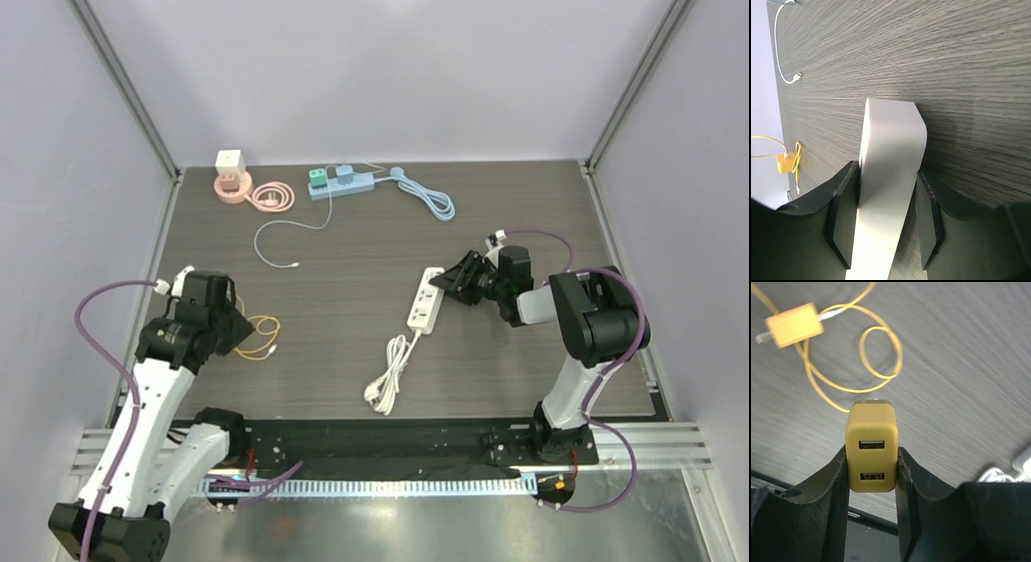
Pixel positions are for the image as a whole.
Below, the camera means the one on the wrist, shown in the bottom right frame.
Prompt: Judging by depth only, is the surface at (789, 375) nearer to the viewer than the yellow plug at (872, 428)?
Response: no

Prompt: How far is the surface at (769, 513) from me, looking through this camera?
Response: 3.1 cm

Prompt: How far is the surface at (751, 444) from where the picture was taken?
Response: 25.2 cm

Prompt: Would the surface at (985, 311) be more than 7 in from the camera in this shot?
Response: yes

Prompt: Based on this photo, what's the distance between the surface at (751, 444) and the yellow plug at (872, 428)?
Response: 20.8 cm

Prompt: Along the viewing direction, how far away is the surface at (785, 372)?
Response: 24.2 cm

